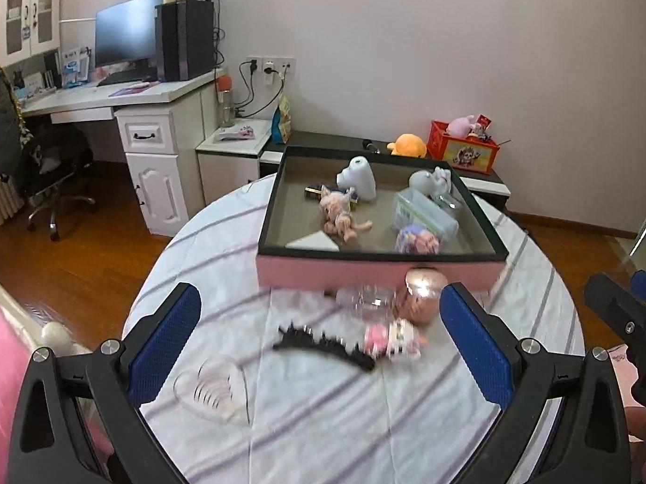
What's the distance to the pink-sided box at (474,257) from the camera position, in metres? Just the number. 0.270
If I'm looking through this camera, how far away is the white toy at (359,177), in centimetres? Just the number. 41.6
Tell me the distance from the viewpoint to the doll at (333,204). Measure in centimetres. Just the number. 34.5
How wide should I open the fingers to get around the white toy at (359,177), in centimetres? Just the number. 5.4
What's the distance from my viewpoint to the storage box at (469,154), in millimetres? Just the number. 1231
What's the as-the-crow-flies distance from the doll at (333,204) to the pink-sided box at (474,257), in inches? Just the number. 6.8
